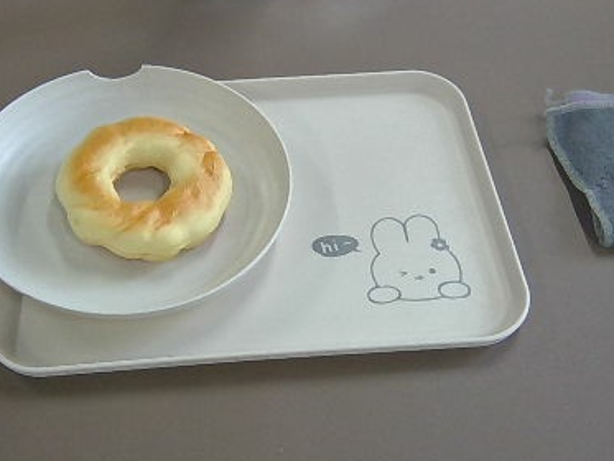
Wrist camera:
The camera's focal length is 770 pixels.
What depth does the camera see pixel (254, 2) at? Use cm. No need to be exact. Pixel (254, 2) sits 62 cm from the camera.
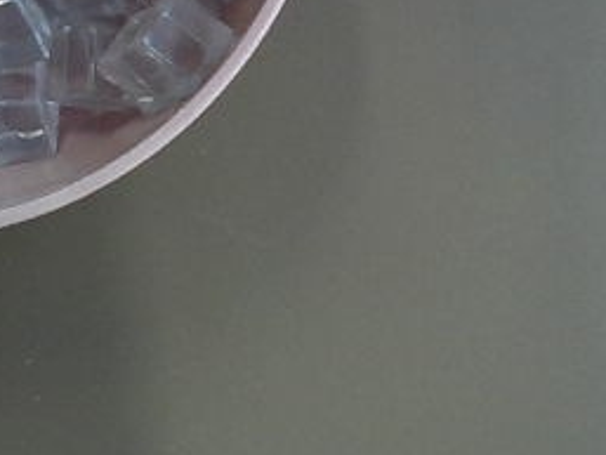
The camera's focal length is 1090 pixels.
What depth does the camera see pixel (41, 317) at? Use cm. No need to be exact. Pixel (41, 317) sits 34 cm from the camera.
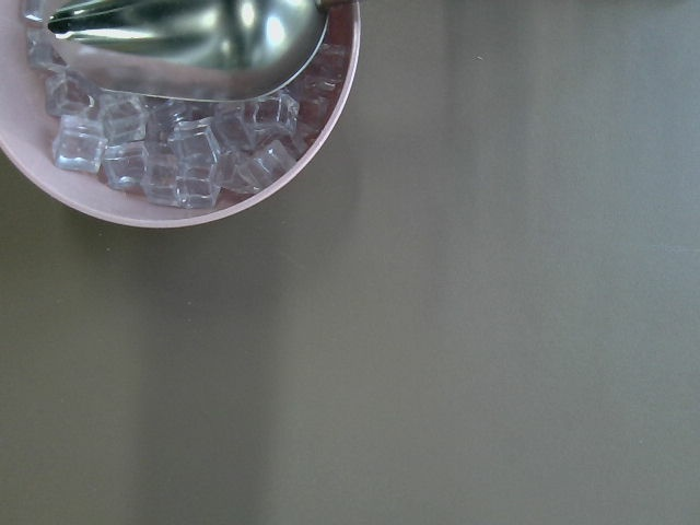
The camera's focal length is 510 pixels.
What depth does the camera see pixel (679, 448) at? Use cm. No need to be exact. Pixel (679, 448) sits 34 cm from the camera.
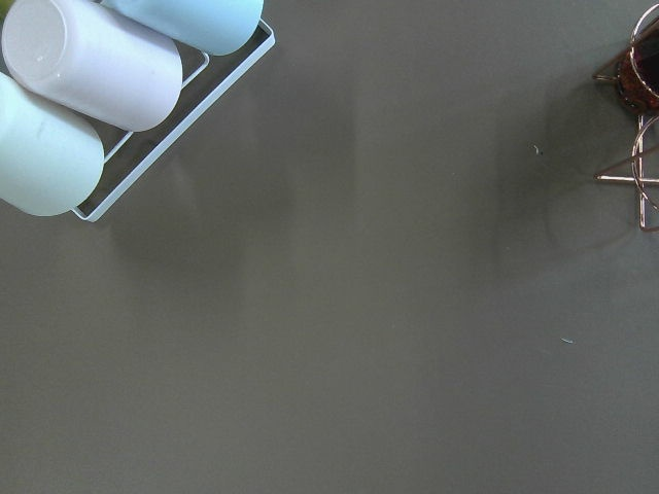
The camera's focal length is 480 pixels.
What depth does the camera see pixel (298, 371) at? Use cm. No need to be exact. Pixel (298, 371) sits 40 cm from the camera.
